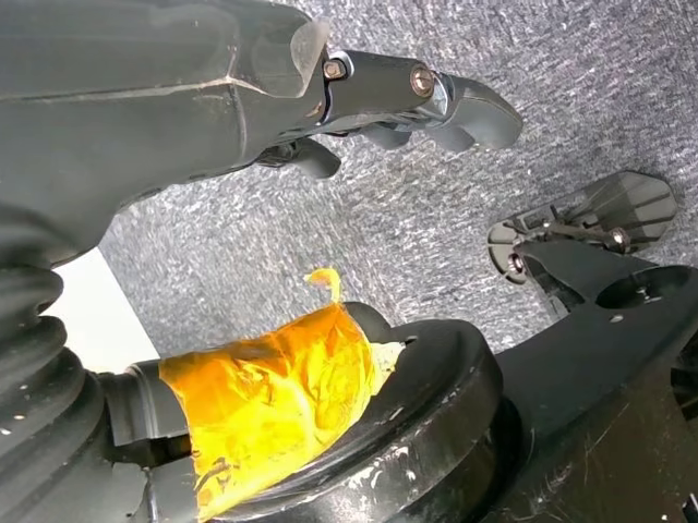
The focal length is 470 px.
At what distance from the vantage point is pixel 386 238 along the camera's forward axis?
96.6 cm

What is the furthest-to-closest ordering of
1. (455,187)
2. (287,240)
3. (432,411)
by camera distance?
(287,240), (455,187), (432,411)

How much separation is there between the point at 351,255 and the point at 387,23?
45.8cm

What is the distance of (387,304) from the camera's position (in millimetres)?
1025

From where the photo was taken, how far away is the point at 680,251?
2.162 feet

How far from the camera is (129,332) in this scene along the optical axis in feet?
5.275

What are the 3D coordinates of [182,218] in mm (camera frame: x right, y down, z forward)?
(-429, -112, 1270)

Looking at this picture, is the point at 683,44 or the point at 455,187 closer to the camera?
the point at 683,44

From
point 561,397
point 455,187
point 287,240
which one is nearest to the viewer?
point 561,397

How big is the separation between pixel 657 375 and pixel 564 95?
60.2 cm

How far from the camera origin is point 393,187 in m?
0.916

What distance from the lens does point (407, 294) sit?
987mm

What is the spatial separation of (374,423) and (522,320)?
2.585ft

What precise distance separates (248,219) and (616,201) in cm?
80.7

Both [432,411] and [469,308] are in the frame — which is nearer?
[432,411]

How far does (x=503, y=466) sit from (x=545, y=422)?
0.031 meters

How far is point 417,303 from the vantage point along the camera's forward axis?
98.1cm

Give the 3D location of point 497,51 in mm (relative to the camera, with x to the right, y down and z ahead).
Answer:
(232, -327, 718)

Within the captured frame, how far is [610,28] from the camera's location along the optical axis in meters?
0.617

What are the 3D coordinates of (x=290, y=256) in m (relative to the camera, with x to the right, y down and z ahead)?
(-0.134, -0.011, 1.130)

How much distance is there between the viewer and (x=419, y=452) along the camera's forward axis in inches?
5.58

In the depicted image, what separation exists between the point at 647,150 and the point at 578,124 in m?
0.104

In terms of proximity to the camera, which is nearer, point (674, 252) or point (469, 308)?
point (674, 252)
